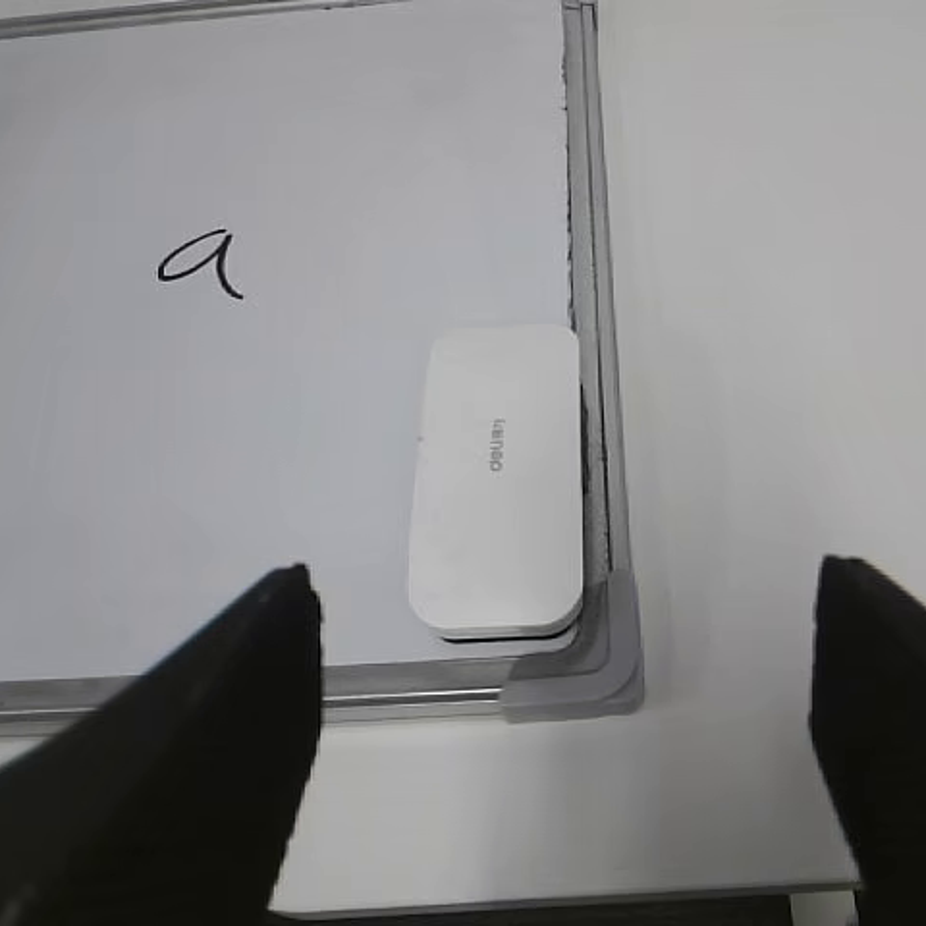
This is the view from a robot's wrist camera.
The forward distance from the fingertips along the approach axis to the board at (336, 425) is 26.5 cm.
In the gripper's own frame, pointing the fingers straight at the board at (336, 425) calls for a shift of 9.0 cm left and 9.0 cm down.
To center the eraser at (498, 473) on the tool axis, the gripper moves 2.0 cm left and 8.7 cm down.
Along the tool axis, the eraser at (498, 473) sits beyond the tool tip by 21.4 cm.
